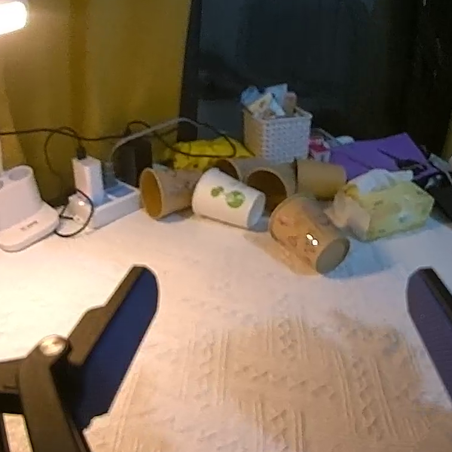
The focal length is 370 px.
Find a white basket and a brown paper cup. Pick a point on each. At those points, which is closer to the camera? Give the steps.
White basket: at (280, 139), depth ~ 61.6 cm
Brown paper cup: at (300, 225), depth ~ 41.5 cm
Compare the depths: 41.5 < 61.6
Closer: brown paper cup
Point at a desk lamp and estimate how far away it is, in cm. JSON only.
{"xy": [18, 214], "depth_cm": 41.1}
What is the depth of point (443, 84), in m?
1.065
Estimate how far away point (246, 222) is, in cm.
47.6
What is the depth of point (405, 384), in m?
0.271
